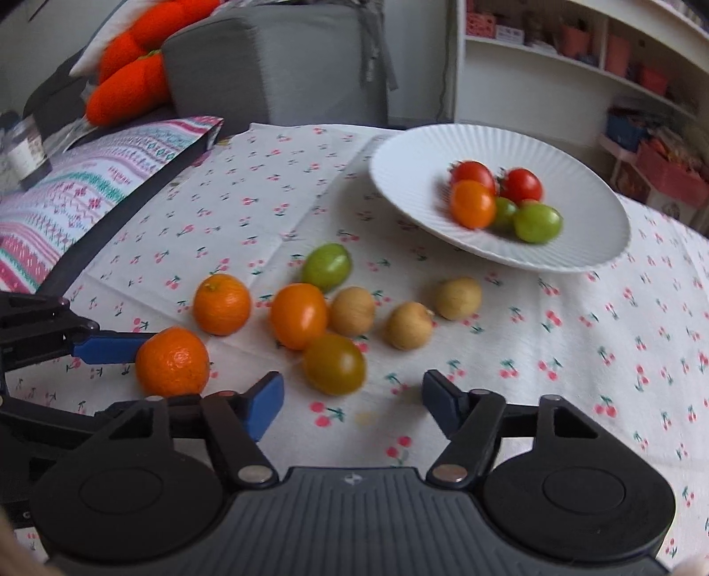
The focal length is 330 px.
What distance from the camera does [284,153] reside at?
0.360 metres

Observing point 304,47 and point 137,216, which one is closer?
point 137,216

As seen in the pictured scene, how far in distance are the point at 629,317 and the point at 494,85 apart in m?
1.160

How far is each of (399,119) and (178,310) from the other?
1.165 meters

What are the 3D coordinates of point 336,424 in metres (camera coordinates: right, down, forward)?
(-0.007, 0.059, 0.151)

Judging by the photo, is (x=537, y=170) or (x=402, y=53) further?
(x=402, y=53)

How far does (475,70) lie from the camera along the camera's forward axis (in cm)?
92.0

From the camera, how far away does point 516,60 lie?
2.725 feet

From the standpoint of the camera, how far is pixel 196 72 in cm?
35.7

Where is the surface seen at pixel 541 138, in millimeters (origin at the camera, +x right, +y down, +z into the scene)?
(749, -642, 1029)

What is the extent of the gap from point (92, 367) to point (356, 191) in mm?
260

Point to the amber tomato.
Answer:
(335,363)

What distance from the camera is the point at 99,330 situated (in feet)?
0.453

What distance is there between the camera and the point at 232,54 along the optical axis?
33.0 centimetres

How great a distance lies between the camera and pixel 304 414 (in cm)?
15.6

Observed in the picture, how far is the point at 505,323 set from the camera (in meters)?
0.182

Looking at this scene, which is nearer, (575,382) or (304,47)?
(575,382)

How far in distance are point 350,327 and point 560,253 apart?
143 millimetres
